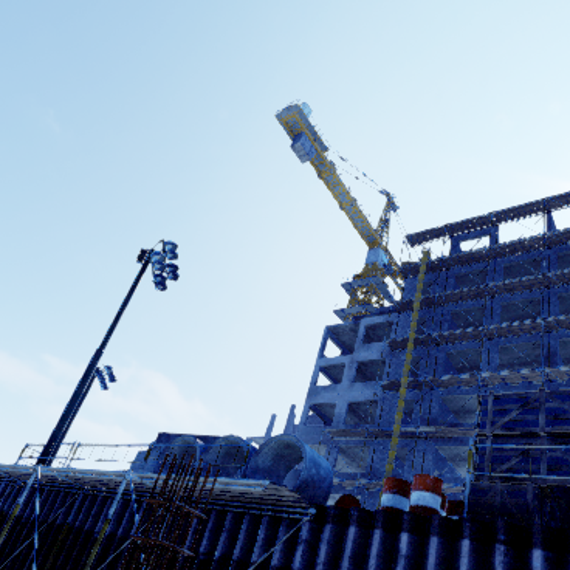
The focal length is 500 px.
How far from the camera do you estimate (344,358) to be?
146ft

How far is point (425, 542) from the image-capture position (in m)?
7.53

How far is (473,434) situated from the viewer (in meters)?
32.2

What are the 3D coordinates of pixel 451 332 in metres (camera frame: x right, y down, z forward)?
(12.77, 3.86, 37.49)

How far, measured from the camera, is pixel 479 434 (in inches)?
358

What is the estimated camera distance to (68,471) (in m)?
12.1

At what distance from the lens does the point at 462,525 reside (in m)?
7.29

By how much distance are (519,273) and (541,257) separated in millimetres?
2130

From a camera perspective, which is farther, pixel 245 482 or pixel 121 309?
pixel 121 309

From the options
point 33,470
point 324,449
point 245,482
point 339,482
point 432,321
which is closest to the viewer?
point 245,482

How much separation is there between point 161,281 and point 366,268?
4766cm

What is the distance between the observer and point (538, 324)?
112 ft

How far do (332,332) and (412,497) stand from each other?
133ft

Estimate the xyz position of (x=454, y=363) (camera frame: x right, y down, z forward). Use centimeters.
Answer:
(1415, 675, 4043)

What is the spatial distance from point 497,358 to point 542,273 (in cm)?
692

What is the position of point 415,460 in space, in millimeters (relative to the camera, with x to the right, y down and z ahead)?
(9408, 12721, 33922)

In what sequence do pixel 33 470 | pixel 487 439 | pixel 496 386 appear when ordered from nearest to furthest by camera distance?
pixel 487 439 < pixel 33 470 < pixel 496 386

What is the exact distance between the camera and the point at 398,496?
919 cm

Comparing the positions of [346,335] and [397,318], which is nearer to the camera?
[397,318]

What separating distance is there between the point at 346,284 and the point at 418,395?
101ft

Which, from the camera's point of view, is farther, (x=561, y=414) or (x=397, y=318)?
(x=397, y=318)

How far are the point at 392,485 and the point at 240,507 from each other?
3.27 meters

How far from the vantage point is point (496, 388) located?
34.1 m
